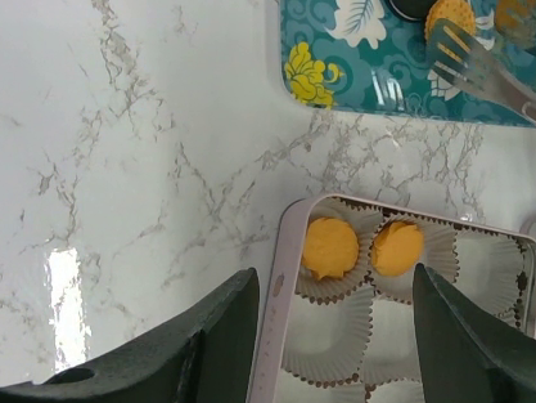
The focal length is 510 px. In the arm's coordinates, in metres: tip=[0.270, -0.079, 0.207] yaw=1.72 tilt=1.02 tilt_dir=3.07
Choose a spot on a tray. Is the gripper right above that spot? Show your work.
Tray: at (350, 56)
Going straight down, the gripper lands at: (234, 273)
Offset right in the image: about 0.079 m
Offset up in the image: about 0.157 m
Image right, in the arm's axes = (cos(yaw), sin(yaw)) = (cos(1.72), sin(1.72)) = (-0.149, 0.989)
Image up, in the arm's axes = (-sin(yaw), cos(yaw)) = (-0.989, -0.149)
Move = offset right * image right + offset up * image up = 0.079 * (-0.149, 0.989) + 0.157 * (-0.989, -0.149) = (-0.167, 0.055) m
Target = tip + move = (0.270, -0.079) + (-0.167, 0.055) = (0.103, -0.024) m
Length of the move = sqrt((-0.167)^2 + 0.055^2) = 0.176 m
Lined up (within 0.02 m)? 0.176 >= 0.02, so no
